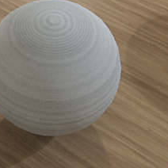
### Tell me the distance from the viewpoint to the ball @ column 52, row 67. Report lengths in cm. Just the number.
19.1

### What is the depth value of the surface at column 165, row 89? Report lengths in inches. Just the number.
10.4

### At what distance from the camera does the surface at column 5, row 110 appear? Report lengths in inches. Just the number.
8.2

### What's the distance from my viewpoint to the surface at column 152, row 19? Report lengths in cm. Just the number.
29.7

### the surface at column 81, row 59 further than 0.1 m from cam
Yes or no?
yes

